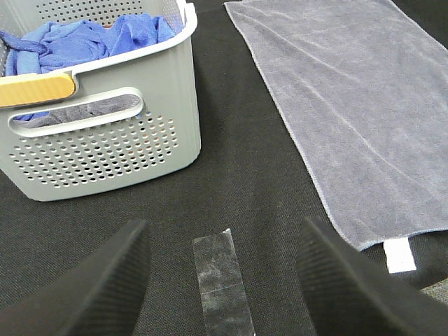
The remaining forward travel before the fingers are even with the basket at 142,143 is 26.2 cm.
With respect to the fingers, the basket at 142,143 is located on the left.
